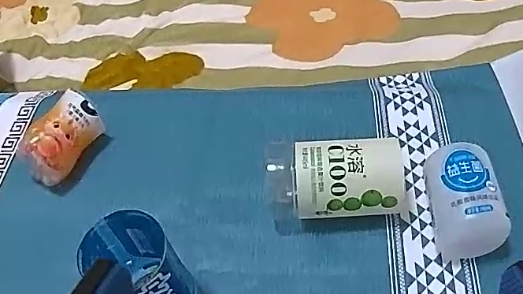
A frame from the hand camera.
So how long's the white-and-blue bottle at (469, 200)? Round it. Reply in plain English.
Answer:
Maybe 4 inches.
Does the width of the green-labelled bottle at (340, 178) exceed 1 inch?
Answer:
yep
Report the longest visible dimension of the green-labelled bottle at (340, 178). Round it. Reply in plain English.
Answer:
4 inches or so.
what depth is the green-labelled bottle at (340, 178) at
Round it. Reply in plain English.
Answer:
Close to 14 inches.
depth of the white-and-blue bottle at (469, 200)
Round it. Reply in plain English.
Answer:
Around 13 inches.
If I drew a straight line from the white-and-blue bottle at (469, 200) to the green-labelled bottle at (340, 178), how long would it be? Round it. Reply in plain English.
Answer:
That's roughly 4 inches.
